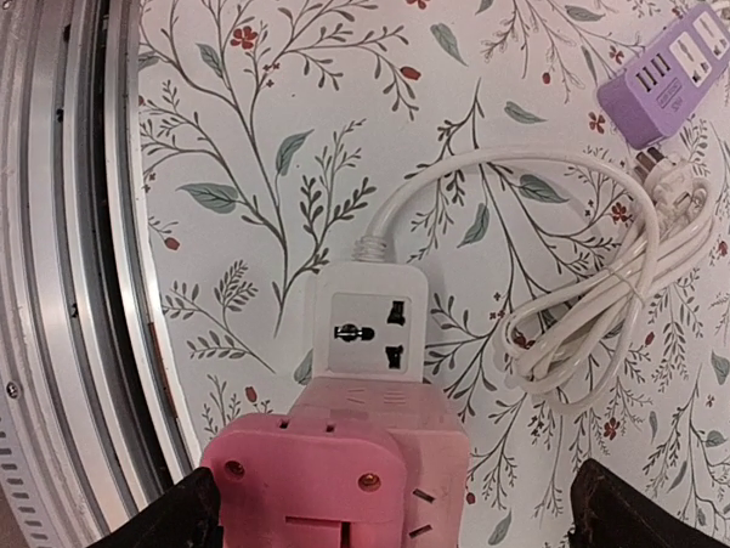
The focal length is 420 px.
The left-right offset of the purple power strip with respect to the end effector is 16.5 centimetres to the right.
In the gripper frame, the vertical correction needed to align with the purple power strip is 11.0 centimetres up.
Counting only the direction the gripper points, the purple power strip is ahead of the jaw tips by 16.5 centimetres.
